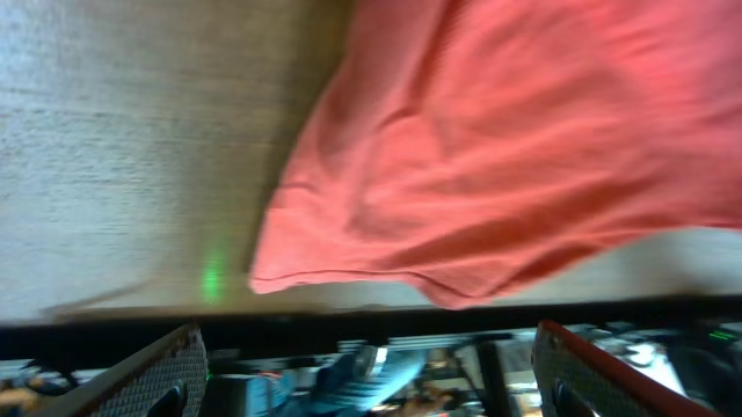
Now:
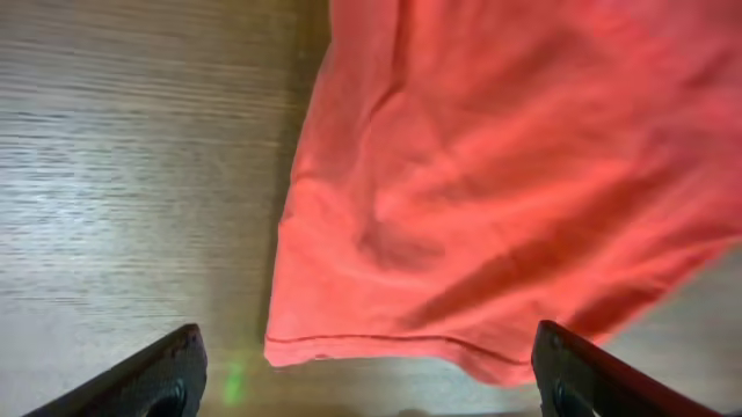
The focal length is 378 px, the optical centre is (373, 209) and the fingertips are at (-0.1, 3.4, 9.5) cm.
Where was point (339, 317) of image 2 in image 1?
[319, 261]
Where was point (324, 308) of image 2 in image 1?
[305, 256]
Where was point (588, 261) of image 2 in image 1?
[548, 239]
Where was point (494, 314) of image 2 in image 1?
[458, 265]
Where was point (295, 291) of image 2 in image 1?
[280, 250]
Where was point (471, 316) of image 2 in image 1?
[438, 264]
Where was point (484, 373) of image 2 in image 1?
[440, 299]
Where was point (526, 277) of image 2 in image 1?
[494, 247]
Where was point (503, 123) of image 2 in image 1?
[509, 142]
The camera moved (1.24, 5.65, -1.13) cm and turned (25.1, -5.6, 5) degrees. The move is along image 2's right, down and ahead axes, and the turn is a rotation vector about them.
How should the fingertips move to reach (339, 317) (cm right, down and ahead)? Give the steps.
Match in image 1: (319, 261)
Lens distortion: small
Without the rotation = (319, 261) rotated by (-25.1, 5.6, -5) degrees = (364, 456)
Shift in y = 456 - 317 = 139 px
Pixels from centre = 456 - 209 = 247 px
Depth = (focal length * move down - pixels from centre * move ahead) / shift = (378 * 5.65 - 247 * (-1.13)) / 139 = (2135.7 - (-279.11)) / 139 = 2414.81 / 139 = 17.4 cm
Right of the camera = (x - centre x) * depth / focal length = (339 - 373) * 17.4 / 378 = -1.6 cm
Down from the camera = (y - centre y) * depth / focal length = (317 - 209) * 17.4 / 378 = 5.0 cm
From the fingertips = (right, down, depth) - fingertips = (-1.6, 5.0, 17.4) - (-0.1, 3.4, 9.5) = (-1.5, 1.6, 7.9) cm
Between the fingers? no
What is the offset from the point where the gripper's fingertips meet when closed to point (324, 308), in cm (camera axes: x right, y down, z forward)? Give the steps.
Match in image 1: (305, 256)
Lens distortion: small
Without the rotation = (305, 256) rotated by (-25.1, 5.6, -5) degrees = (348, 450)
Shift in y = 450 - 308 = 142 px
Pixels from centre = 450 - 209 = 241 px
Depth = (focal length * move down - pixels from centre * move ahead) / shift = (378 * 5.65 - 241 * (-1.13)) / 142 = (2135.7 - (-272.33)) / 142 = 2408.03 / 142 = 17.0 cm
Right of the camera = (x - centre x) * depth / focal length = (324 - 373) * 17.0 / 378 = -2.2 cm
Down from the camera = (y - centre y) * depth / focal length = (308 - 209) * 17.0 / 378 = 4.5 cm
From the fingertips = (right, down, depth) - fingertips = (-2.2, 4.5, 17.0) - (-0.1, 3.4, 9.5) = (-2.1, 1.1, 7.5) cm
Between the fingers? no
